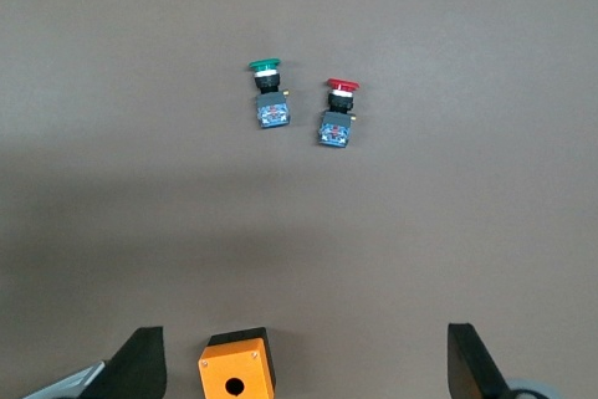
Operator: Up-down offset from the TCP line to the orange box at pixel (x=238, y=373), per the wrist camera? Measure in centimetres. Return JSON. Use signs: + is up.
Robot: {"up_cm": -23.2}
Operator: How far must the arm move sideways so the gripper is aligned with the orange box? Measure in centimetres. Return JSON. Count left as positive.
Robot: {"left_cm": 10.2}
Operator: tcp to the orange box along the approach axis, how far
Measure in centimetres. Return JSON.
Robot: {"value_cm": 36.5}
